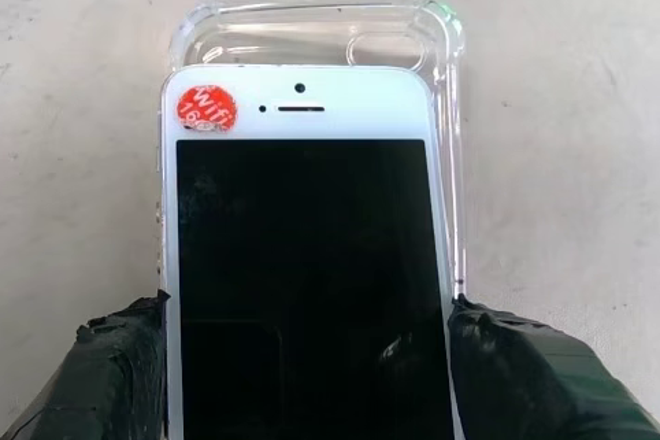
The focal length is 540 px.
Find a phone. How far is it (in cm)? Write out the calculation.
Location: (319, 166)
Edge pixels: (168, 342), (445, 335)
Apparent size = sqrt((445 - 168)**2 + (342 - 335)**2) = 277 px
Real size ~ 5.1 cm
Depth = focal length * real size / apparent size = 540 * 5.1 / 277 = 9.9 cm
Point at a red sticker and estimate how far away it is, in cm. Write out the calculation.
Location: (207, 107)
Edge pixels: (177, 108), (236, 108)
Apparent size = 236 - 177 = 59 px
Real size ~ 1.2 cm
Depth = focal length * real size / apparent size = 540 * 1.2 / 59 = 11.0 cm
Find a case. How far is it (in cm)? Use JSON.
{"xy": [416, 34], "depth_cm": 12.5}
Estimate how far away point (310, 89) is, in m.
0.11
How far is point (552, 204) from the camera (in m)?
0.13
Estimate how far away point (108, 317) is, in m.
0.09
